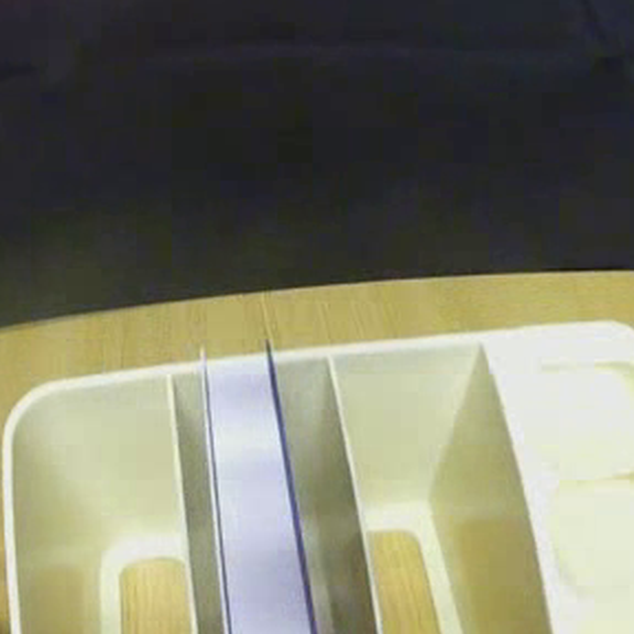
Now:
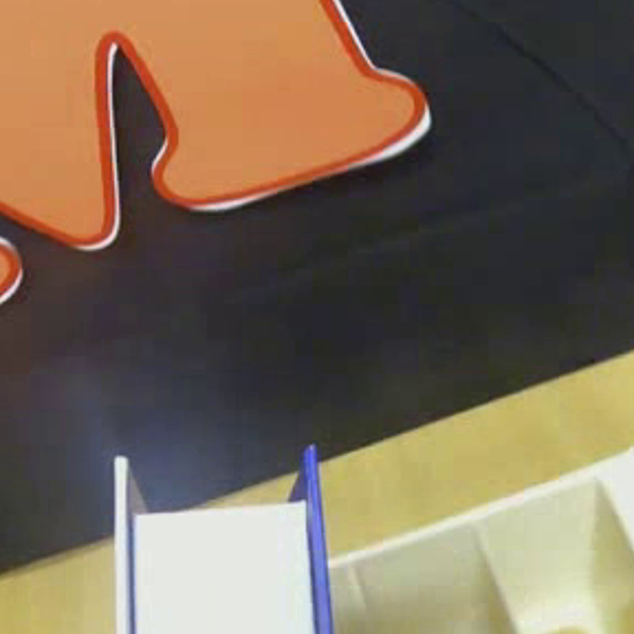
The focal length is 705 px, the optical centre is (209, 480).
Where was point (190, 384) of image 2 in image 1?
[39, 167]
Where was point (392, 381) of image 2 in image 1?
[265, 224]
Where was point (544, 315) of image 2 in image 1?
[452, 196]
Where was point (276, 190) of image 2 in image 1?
out of view
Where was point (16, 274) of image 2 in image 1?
out of view
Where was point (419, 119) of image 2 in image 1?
out of view
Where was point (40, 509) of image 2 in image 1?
out of view
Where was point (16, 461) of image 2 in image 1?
out of view
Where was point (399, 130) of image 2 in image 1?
out of view
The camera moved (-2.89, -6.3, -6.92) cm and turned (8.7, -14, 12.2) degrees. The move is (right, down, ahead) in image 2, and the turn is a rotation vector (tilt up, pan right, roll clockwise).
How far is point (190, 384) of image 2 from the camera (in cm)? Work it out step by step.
Same point in image 1: (39, 167)
Lens distortion: too large to triangulate
Estimated depth ≈ 51.0 cm
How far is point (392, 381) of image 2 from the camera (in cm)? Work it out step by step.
Same point in image 1: (265, 224)
Lens distortion: too large to triangulate
Estimated depth ≈ 55.8 cm
